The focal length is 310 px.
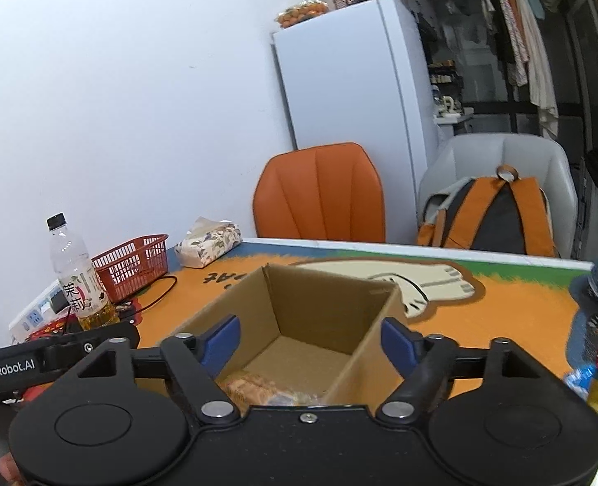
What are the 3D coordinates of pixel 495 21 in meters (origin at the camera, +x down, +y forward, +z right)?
(-1.716, 1.522, 1.484)

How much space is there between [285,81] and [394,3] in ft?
1.821

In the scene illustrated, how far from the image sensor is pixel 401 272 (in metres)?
0.460

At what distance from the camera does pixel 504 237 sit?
1.904 ft

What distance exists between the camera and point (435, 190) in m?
0.807

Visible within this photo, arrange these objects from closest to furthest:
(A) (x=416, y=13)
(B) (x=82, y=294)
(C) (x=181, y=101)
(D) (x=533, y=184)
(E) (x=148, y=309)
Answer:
1. (B) (x=82, y=294)
2. (E) (x=148, y=309)
3. (D) (x=533, y=184)
4. (C) (x=181, y=101)
5. (A) (x=416, y=13)

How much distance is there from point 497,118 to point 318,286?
3.161m

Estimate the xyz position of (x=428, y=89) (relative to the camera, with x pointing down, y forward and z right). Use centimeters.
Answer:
(-68.4, 115.6, 56.9)

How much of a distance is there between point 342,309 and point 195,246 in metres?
0.440

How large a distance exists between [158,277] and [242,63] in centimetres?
87.0

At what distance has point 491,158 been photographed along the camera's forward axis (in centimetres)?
72.1

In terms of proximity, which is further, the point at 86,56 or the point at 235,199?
the point at 235,199

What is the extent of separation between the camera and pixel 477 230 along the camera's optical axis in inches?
24.72

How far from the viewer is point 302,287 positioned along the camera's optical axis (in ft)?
1.021

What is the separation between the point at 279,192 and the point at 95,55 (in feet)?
2.666

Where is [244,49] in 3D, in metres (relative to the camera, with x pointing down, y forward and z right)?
(-0.764, 1.028, -0.220)

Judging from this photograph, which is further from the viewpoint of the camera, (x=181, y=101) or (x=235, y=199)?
(x=235, y=199)

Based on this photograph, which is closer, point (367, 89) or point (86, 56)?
point (86, 56)

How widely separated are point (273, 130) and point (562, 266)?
3.642ft

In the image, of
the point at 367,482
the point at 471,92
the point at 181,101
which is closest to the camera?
the point at 367,482

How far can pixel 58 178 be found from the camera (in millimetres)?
589

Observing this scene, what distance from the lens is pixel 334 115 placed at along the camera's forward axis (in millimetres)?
1118

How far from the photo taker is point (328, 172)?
112.0cm
